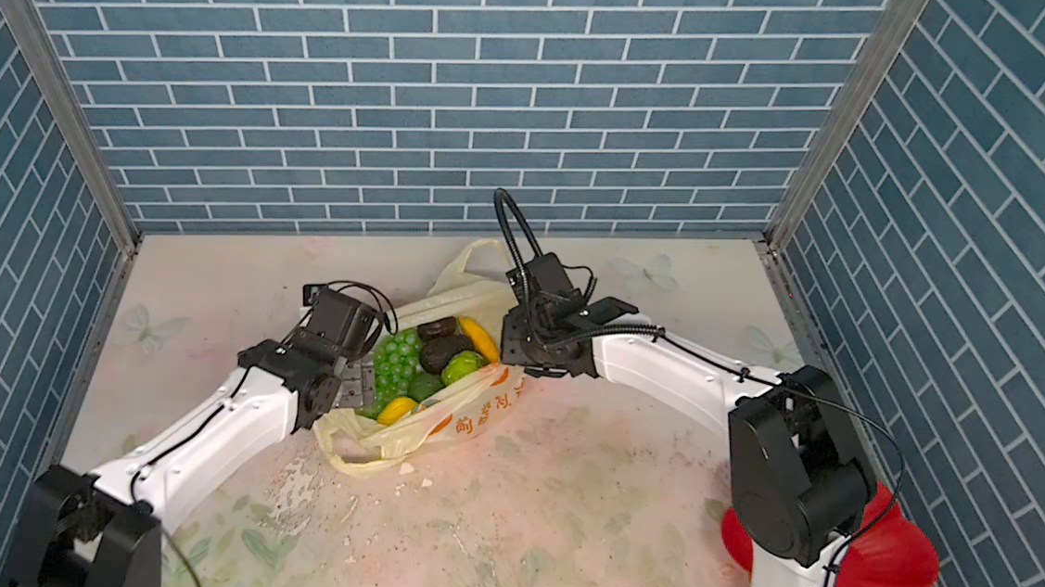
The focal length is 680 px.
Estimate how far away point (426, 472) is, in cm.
94.3
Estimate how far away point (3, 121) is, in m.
0.913
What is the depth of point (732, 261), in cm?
122.5
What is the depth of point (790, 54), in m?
1.004
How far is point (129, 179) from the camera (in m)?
1.180
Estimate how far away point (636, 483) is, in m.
0.939
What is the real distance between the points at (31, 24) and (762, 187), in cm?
117.6
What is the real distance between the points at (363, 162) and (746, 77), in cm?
61.4
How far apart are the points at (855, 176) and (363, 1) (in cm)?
79.6
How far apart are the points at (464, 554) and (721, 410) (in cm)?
44.8
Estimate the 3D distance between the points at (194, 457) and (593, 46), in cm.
79.5
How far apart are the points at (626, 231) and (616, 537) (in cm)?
59.6
